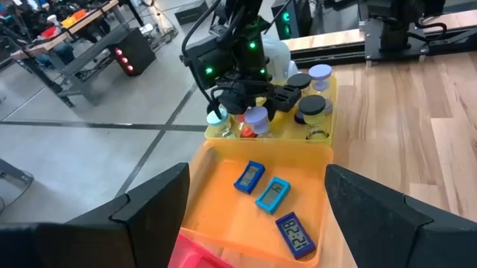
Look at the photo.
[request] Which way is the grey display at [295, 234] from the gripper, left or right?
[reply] Right
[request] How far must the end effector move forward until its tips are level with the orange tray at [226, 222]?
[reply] Approximately 253 millimeters
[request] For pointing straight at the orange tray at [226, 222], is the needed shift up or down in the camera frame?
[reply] Down
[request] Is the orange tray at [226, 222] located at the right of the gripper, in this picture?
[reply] No
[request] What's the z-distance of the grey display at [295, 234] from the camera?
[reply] Approximately 363 millimeters
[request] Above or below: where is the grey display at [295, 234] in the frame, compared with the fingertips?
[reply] Below
